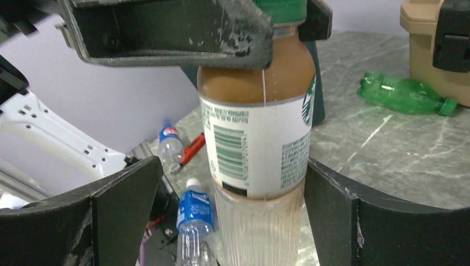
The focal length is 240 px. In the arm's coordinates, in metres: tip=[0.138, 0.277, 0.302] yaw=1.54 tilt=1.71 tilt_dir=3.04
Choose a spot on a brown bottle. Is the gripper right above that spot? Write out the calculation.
Brown bottle: at (258, 133)
Where the gripper would land: (230, 162)
Gap right in the image ≈ 0.032 m
Gap up in the image ≈ -0.031 m (as if seen from straight overhead; perspective puts the point's pixel above the landing spot)
Image right, in the arm's axes = (cos(yaw), sin(yaw)) = (cos(1.54), sin(1.54)) = (0.031, 1.000)
Image up, in the arm's axes = (-sin(yaw), cos(yaw)) = (-1.000, 0.031)
Move = gap right × image right + gap up × image up = 0.032 × (0.031, 1.000) + (-0.031) × (-1.000, 0.031) = (0.032, 0.031) m
Goal = tip + move = (0.138, 0.277) + (0.032, 0.031) = (0.170, 0.308) m
Distance to move = √(0.032² + 0.031²) = 0.045 m
Lined up (within 0.02 m)? 0.045 ≥ 0.02, so no
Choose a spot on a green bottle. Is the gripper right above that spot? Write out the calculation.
Green bottle: at (402, 94)
Where the gripper would land: (230, 162)
Gap right in the image ≈ 0.232 m
Gap up in the image ≈ 0.282 m
Image right, in the arm's axes = (cos(yaw), sin(yaw)) = (cos(1.54), sin(1.54)) = (0.031, 1.000)
Image up, in the arm's axes = (-sin(yaw), cos(yaw)) = (-1.000, 0.031)
Move = gap right × image right + gap up × image up = 0.232 × (0.031, 1.000) + 0.282 × (-1.000, 0.031) = (-0.275, 0.241) m
Goal = tip + move = (0.138, 0.277) + (-0.275, 0.241) = (-0.137, 0.518) m
Distance to move = √((-0.275)² + 0.241²) = 0.366 m
Lined up (within 0.02 m)? 0.366 ≥ 0.02, so no
